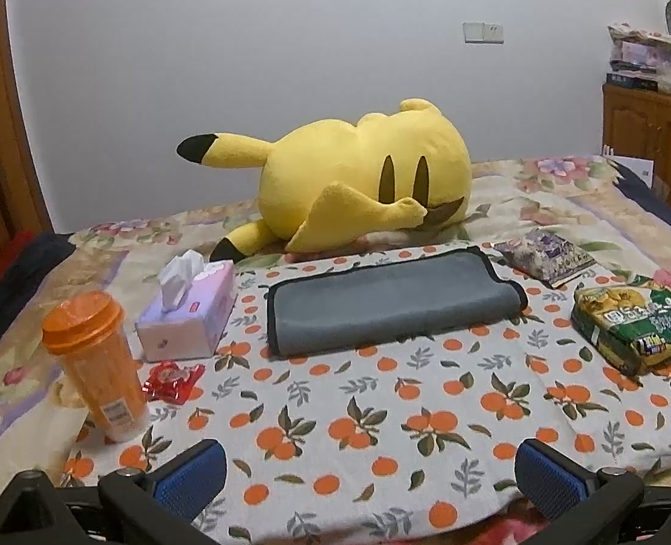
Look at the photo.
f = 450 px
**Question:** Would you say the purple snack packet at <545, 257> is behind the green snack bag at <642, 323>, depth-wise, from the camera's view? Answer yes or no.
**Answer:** Yes

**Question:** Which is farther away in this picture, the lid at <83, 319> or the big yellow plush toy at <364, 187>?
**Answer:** The big yellow plush toy is more distant.

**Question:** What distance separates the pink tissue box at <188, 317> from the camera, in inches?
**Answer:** 19.6 inches.

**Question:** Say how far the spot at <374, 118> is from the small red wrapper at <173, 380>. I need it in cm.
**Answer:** Around 60.7 centimeters, point to point.

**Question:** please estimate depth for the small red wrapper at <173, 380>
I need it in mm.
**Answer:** It's 460 millimeters away.

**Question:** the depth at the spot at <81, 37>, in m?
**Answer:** 1.524 meters or so.

